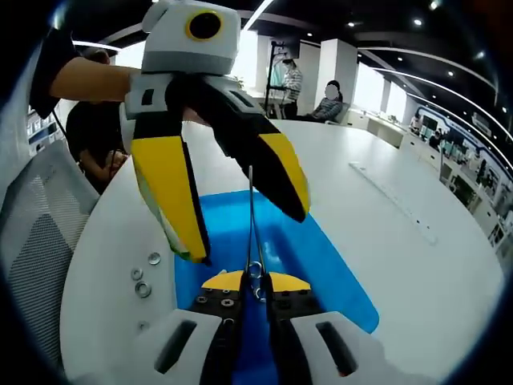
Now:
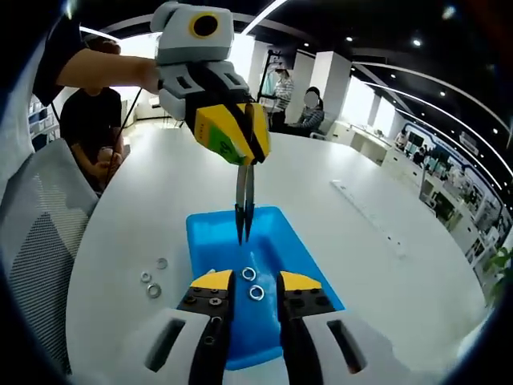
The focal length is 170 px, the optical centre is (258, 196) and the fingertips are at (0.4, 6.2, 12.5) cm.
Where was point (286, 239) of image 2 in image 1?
[303, 227]
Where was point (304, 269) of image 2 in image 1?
[324, 259]
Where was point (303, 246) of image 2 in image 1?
[323, 233]
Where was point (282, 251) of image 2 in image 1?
[297, 241]
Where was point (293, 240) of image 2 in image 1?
[312, 227]
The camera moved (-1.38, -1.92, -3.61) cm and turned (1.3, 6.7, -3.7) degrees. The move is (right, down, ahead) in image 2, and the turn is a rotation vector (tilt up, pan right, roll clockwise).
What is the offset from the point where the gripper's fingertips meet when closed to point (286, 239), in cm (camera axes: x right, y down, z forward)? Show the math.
Match in image 1: (303, 227)
Lens distortion: small
Without the rotation = (303, 227) rotated by (-1.3, -6.7, 3.7) degrees = (280, 232)
Disparity in y = 232 - 239 = -7 px, too small to triangulate
Depth by eye ≈ 20.6 cm
Right of the camera ≈ 3.6 cm
Down from the camera ≈ 5.4 cm
Offset = (right, down, depth) - fingertips = (3.6, 5.4, 20.6) - (0.4, 6.2, 12.5) = (3.2, -0.8, 8.1) cm
Between the fingers? no
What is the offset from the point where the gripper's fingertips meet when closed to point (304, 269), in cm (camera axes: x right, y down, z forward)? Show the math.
Match in image 1: (324, 259)
Lens distortion: small
Without the rotation = (324, 259) rotated by (-1.3, -6.7, 3.7) degrees = (298, 264)
Disparity in x = 298 - 304 = -6 px, too small to triangulate
Depth by eye ≈ 17.2 cm
Right of the camera ≈ 5.2 cm
Down from the camera ≈ 8.2 cm
Offset = (right, down, depth) - fingertips = (5.2, 8.2, 17.2) - (0.4, 6.2, 12.5) = (4.8, 2.0, 4.7) cm
Between the fingers? no
